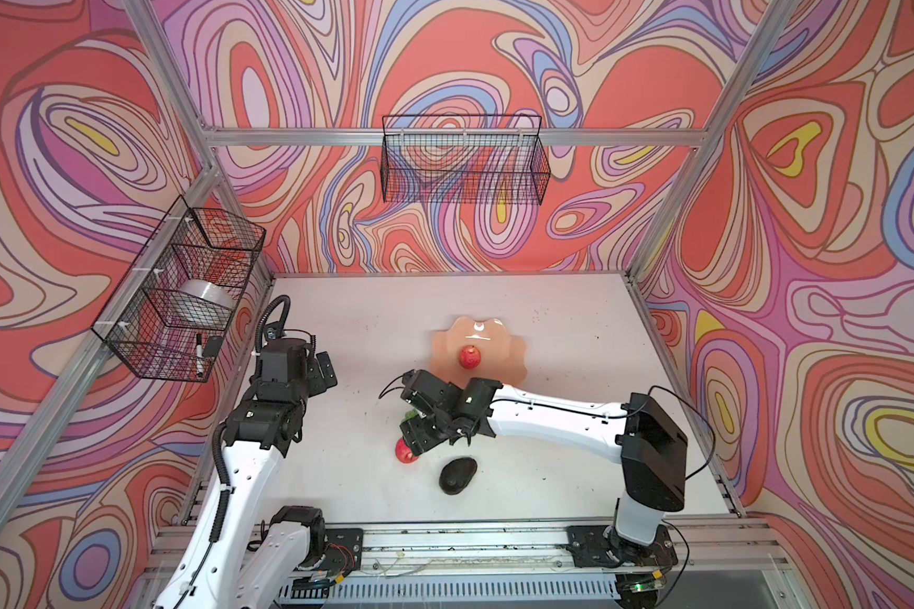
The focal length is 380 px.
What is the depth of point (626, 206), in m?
1.113
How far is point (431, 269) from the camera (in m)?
1.276
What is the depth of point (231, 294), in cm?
75.9
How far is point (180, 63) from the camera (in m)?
0.803
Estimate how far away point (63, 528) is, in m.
0.571
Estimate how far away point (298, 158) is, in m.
0.980
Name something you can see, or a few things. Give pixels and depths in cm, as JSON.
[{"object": "silver tape roll", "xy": [204, 295], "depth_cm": 75.1}]
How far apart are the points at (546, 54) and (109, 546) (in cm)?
124.9
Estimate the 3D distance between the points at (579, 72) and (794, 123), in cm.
41.7
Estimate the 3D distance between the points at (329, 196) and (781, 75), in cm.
103.0
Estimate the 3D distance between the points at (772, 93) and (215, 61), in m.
1.145
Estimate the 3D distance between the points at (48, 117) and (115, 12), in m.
0.294
